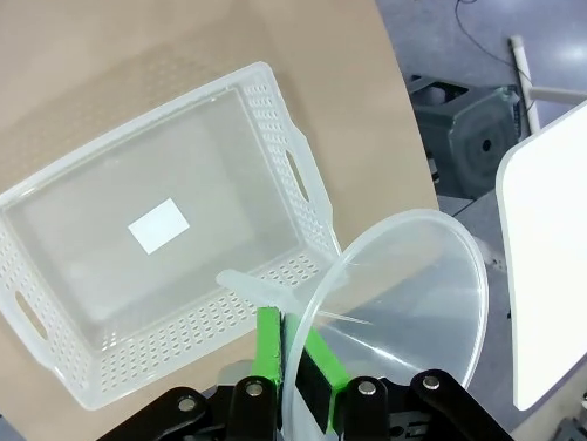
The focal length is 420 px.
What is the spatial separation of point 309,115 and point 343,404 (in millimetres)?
361

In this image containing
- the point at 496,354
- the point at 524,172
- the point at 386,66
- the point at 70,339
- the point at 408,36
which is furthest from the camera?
the point at 496,354

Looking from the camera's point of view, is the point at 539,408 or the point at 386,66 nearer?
the point at 386,66

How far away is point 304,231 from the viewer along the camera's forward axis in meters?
0.446

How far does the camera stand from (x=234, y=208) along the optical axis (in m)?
0.423

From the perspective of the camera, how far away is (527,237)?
2.002 feet

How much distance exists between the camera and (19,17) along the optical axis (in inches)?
11.72

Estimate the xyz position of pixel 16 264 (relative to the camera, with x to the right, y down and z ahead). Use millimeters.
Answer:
(-255, 40, 333)

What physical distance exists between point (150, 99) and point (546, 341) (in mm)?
801

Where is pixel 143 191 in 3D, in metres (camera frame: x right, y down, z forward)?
(-0.142, -0.028, 0.386)

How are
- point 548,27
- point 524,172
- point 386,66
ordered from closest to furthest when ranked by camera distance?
point 386,66 < point 524,172 < point 548,27

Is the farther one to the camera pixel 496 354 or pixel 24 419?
pixel 496 354

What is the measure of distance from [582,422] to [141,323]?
4.382 m

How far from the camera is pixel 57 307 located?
380 millimetres

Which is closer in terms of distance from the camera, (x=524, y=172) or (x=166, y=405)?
(x=166, y=405)

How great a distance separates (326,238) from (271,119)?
12.3cm

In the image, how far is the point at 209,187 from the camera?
16.06 inches

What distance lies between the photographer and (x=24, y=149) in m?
0.333

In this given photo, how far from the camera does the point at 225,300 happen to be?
426 millimetres

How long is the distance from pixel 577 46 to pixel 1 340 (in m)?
2.482

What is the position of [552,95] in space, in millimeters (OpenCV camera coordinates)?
(1119, -538, 1540)

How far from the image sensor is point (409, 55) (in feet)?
4.655
